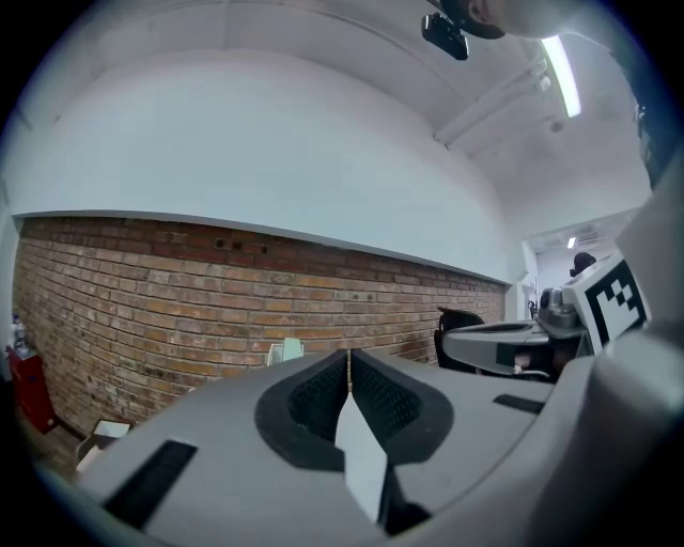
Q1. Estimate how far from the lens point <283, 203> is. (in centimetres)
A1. 57.1 cm

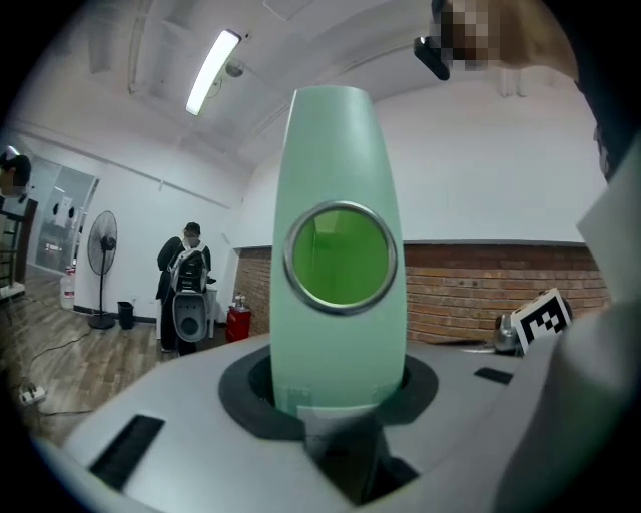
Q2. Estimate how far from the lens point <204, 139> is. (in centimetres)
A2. 193.0 cm

